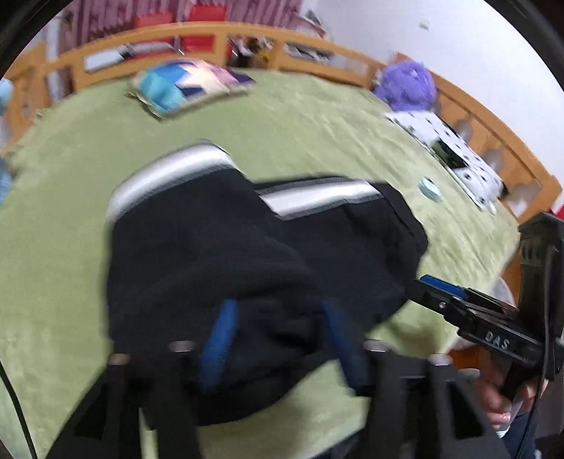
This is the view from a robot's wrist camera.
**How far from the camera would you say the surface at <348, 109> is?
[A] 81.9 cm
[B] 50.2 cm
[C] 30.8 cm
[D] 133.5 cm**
A

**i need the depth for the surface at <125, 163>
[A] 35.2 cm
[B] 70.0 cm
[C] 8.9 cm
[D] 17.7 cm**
A

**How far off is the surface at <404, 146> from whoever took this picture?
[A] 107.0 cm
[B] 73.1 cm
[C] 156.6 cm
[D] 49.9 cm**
B

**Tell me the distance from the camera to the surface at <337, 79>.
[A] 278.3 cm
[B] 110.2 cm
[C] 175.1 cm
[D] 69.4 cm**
B

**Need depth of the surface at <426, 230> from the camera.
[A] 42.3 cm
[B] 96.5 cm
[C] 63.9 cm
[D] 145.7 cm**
A

